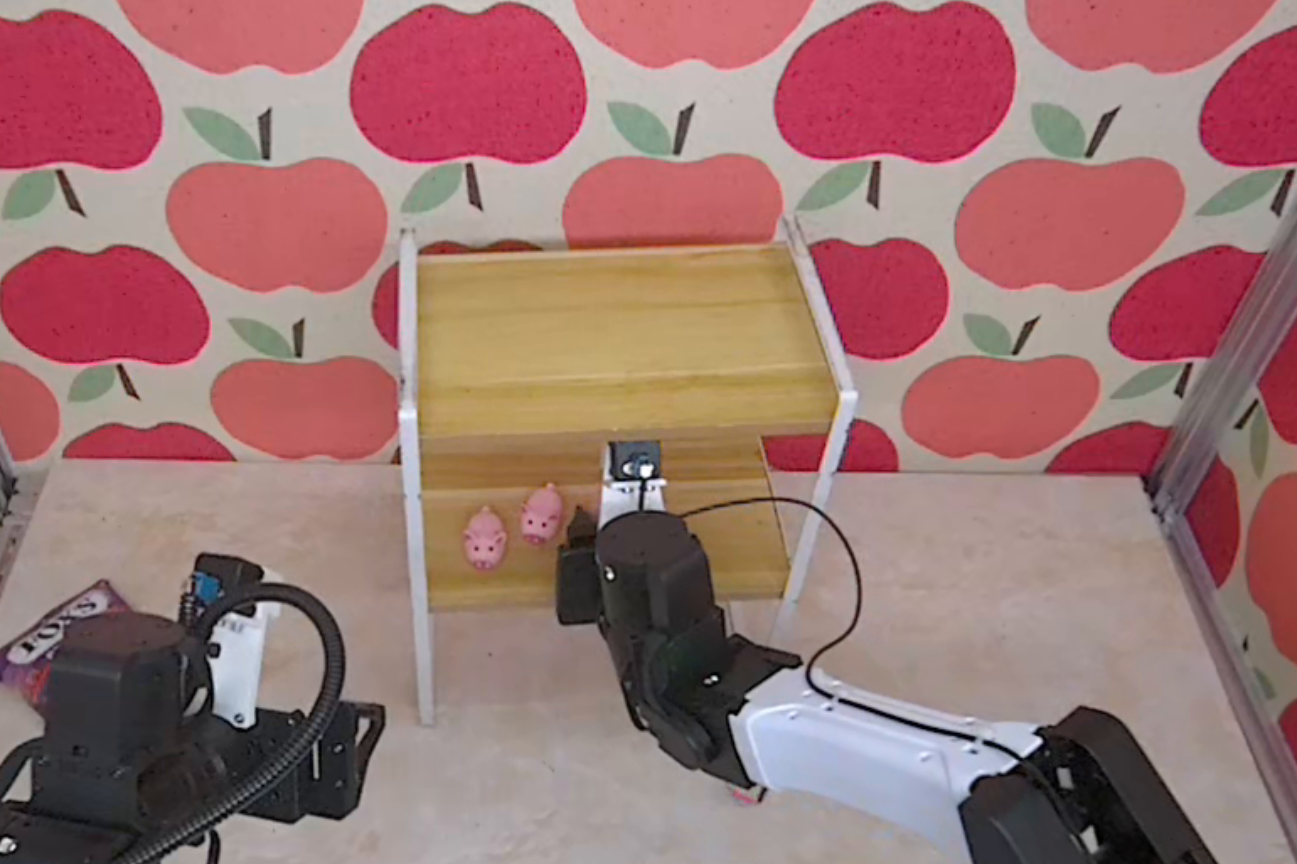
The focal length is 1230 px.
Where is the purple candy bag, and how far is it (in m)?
(26, 661), 1.062 m
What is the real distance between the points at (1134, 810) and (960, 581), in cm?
62.2
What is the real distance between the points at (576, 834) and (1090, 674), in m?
0.489
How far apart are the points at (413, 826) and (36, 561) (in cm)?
47.3
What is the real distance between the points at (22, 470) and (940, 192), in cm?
91.6
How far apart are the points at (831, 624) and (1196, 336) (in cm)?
43.4
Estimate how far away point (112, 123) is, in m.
0.987
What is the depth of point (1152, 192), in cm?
103.6
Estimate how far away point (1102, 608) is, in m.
1.134
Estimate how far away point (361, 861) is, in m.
0.972
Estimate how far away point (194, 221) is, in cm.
105.7
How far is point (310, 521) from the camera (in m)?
1.204
